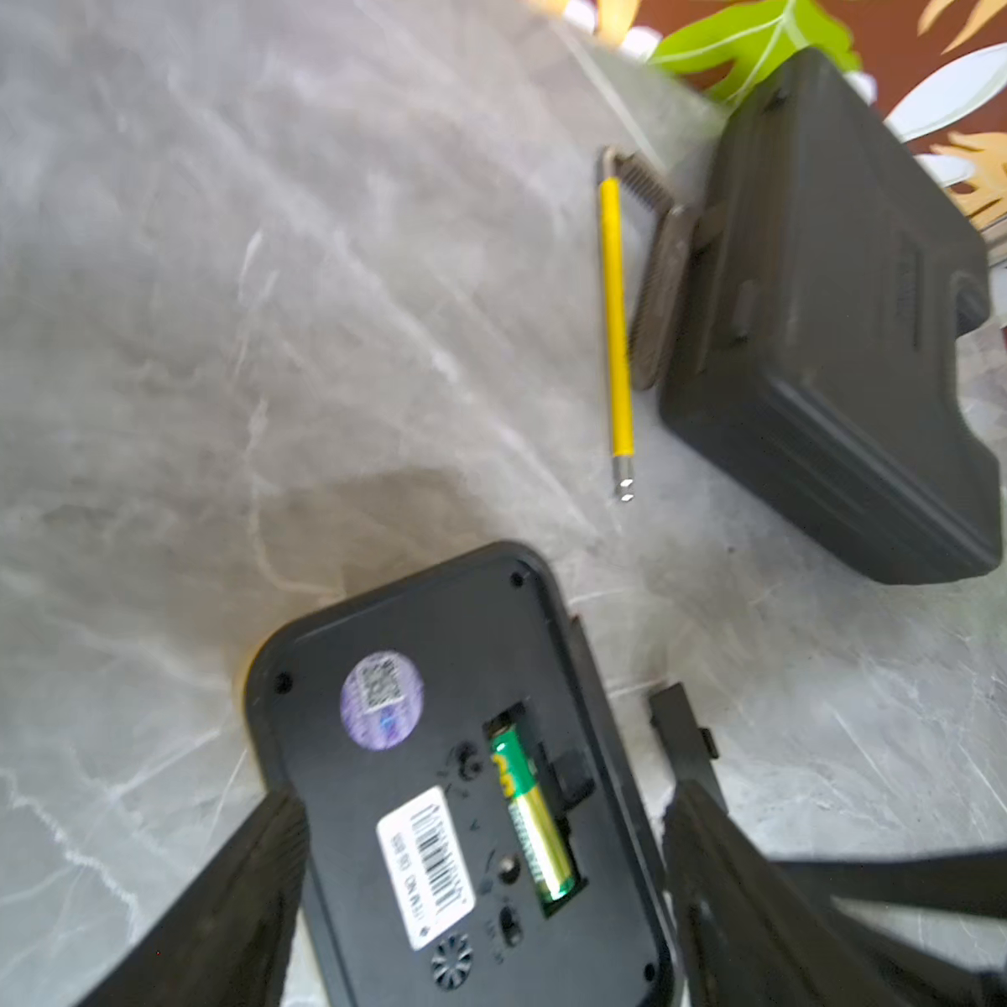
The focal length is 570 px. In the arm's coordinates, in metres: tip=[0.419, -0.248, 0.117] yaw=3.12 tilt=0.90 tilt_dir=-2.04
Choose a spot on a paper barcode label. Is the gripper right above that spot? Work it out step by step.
Paper barcode label: pixel (417, 837)
Spot straight below the gripper: (367, 773)
Gap right in the picture: about 0.015 m
Gap up in the picture: about -0.016 m
Picture right, in the arm's axes = (cos(yaw), sin(yaw)) = (cos(3.12), sin(3.12)) = (-1.000, 0.022)
Picture up, in the arm's axes = (-sin(yaw), cos(yaw)) = (-0.022, -1.000)
Move = gap right * picture right + gap up * picture up = 0.015 * (-1.000, 0.022) + (-0.016) * (-0.022, -1.000) = (-0.015, 0.016) m
Goal = tip + move = (0.419, -0.248) + (-0.015, 0.016) = (0.404, -0.232) m
Distance to move = sqrt((-0.015)^2 + 0.016^2) = 0.022 m
Lined up (within 0.02 m)? 0.022 >= 0.02, so no
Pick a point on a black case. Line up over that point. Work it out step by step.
Black case: pixel (837, 291)
Spot straight below the gripper: (367, 773)
Gap right in the picture: about 0.201 m
Gap up in the picture: about 0.185 m
Picture right, in the arm's axes = (cos(yaw), sin(yaw)) = (cos(3.12), sin(3.12)) = (-1.000, 0.022)
Picture up, in the arm's axes = (-sin(yaw), cos(yaw)) = (-0.022, -1.000)
Move = gap right * picture right + gap up * picture up = 0.201 * (-1.000, 0.022) + 0.185 * (-0.022, -1.000) = (-0.205, -0.181) m
Goal = tip + move = (0.419, -0.248) + (-0.205, -0.181) = (0.214, -0.429) m
Distance to move = sqrt((-0.205)^2 + (-0.181)^2) = 0.273 m
Already lined up (within 0.02 m)? 0.273 >= 0.02, so no
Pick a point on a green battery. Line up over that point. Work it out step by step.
Green battery: pixel (540, 837)
Spot straight below the gripper: (367, 773)
Gap right in the picture: about 0.054 m
Gap up in the picture: about -0.020 m
Picture right, in the arm's axes = (cos(yaw), sin(yaw)) = (cos(3.12), sin(3.12)) = (-1.000, 0.022)
Picture up, in the arm's axes = (-sin(yaw), cos(yaw)) = (-0.022, -1.000)
Move = gap right * picture right + gap up * picture up = 0.054 * (-1.000, 0.022) + (-0.020) * (-0.022, -1.000) = (-0.054, 0.021) m
Goal = tip + move = (0.419, -0.248) + (-0.054, 0.021) = (0.365, -0.227) m
Distance to move = sqrt((-0.054)^2 + 0.021^2) = 0.058 m
Already lined up (within 0.02 m)? 0.058 >= 0.02, so no
